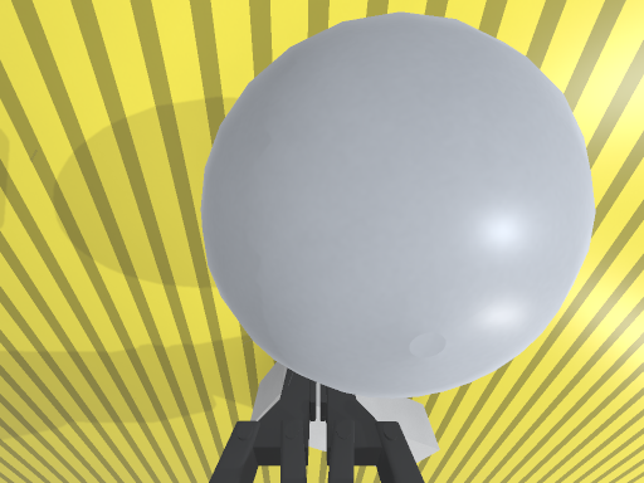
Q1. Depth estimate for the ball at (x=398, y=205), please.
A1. 1.8 centimeters

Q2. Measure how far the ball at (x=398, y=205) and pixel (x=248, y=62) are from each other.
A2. 7.4 centimeters

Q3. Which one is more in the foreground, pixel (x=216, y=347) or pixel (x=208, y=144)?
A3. Pixel (x=208, y=144)

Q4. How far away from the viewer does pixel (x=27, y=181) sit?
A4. 8.0 centimeters

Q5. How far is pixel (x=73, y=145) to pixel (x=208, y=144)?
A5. 4.5 centimeters

